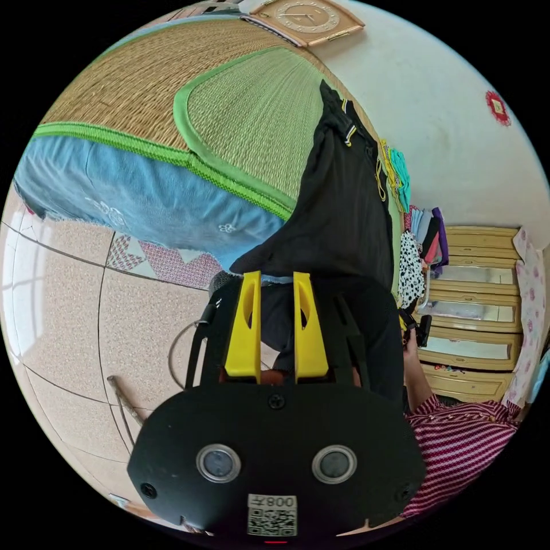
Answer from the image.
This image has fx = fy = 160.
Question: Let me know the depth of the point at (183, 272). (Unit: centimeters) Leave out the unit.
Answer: 58.9

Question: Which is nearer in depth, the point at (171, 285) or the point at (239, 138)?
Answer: point at (239, 138)

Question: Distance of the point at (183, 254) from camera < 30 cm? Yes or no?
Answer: No.

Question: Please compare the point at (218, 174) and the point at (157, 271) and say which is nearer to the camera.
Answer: point at (218, 174)

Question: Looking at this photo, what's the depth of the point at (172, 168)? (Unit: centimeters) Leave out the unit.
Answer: 10.0

